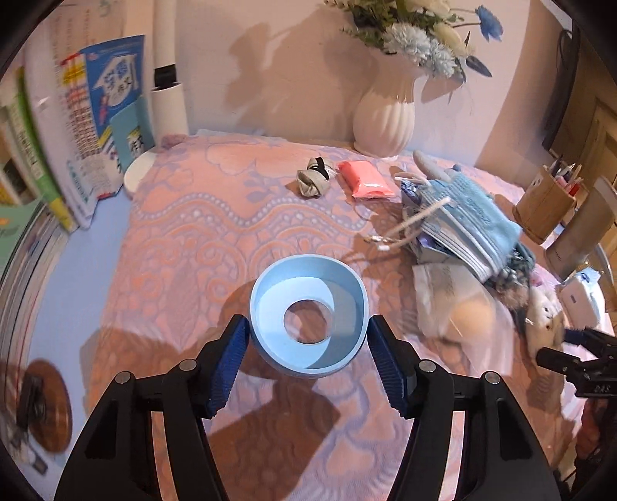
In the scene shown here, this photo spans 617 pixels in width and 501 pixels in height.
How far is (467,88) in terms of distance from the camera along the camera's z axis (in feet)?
0.958

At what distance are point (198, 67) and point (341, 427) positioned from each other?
1.446ft

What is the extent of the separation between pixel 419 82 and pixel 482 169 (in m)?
0.295

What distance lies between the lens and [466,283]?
13.7 cm

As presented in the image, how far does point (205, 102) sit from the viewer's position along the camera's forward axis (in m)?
0.293

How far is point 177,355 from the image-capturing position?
0.124 meters

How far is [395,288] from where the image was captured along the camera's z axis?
18.5 cm

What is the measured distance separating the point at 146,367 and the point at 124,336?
27 mm

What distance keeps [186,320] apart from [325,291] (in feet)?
0.310

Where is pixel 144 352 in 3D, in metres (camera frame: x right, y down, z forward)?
(-0.106, 0.065, 0.115)

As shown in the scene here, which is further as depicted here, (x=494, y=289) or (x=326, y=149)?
(x=326, y=149)

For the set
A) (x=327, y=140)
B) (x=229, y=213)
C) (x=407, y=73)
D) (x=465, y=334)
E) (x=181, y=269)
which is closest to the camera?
(x=465, y=334)

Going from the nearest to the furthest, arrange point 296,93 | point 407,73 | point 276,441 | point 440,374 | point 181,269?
point 440,374 < point 276,441 < point 181,269 < point 407,73 < point 296,93

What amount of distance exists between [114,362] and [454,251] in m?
0.241

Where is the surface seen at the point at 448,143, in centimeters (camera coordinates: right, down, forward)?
(29.1, -22.4, 39.3)

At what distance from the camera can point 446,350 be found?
0.152 m

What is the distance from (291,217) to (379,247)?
0.086 metres

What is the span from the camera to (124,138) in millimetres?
228

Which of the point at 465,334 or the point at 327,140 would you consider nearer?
the point at 465,334

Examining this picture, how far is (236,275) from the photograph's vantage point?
0.169 m

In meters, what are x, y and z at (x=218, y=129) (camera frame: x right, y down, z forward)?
(-0.147, -0.201, 0.335)

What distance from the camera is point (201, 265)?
168mm

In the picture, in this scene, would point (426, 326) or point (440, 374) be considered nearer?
point (440, 374)
